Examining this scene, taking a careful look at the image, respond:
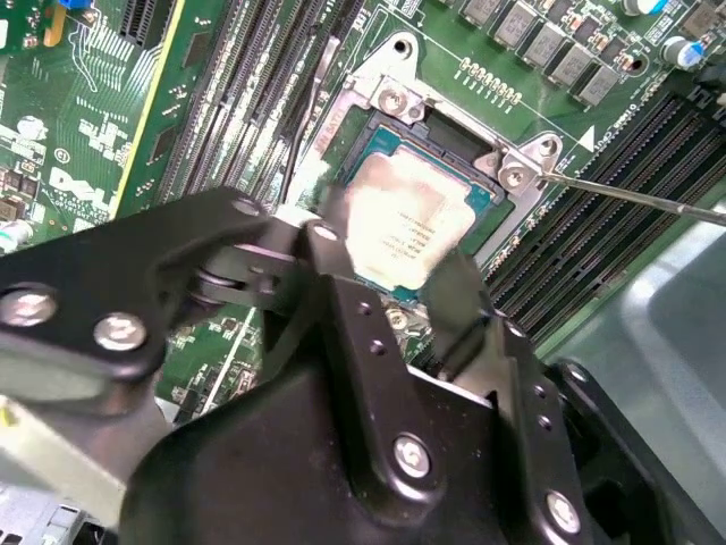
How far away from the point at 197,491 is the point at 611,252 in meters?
0.160

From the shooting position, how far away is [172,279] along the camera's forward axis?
0.088m

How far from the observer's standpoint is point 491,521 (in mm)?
70

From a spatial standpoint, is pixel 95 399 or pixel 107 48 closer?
pixel 95 399

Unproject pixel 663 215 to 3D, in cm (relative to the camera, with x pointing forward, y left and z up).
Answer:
(15.4, -10.4, 1.9)

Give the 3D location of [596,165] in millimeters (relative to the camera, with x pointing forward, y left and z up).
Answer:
(148, -78, 34)

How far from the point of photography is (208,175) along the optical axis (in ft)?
0.499

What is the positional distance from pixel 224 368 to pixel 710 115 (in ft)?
0.673

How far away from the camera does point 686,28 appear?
0.125 m

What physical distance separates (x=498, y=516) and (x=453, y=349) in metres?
0.058

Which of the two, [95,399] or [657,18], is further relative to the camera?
[657,18]

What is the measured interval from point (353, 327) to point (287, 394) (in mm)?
18

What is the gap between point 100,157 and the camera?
0.154 metres

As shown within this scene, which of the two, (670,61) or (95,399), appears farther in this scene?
(670,61)

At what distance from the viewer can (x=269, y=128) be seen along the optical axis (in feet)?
0.474

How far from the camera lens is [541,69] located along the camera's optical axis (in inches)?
5.24

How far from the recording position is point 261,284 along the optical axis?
109mm

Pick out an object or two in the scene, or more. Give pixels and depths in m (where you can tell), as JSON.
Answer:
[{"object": "cpu", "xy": [403, 228], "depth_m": 0.156}, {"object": "thin wire lever", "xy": [635, 194]}]
